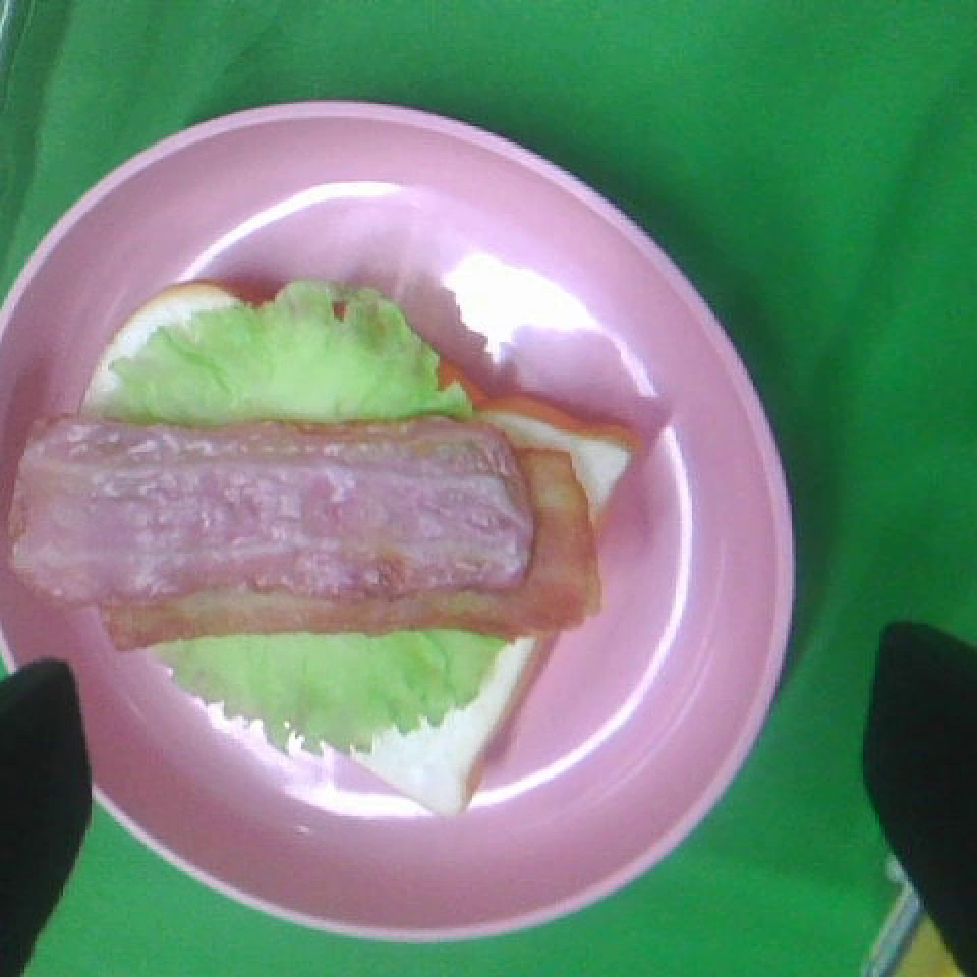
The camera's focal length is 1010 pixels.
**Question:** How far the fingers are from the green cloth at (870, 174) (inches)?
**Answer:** 6.6 in.

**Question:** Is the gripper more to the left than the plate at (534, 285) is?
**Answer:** Yes.

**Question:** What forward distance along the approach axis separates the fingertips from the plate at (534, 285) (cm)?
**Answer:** 13.9 cm.

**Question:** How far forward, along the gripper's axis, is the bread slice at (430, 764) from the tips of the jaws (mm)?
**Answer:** 108 mm.

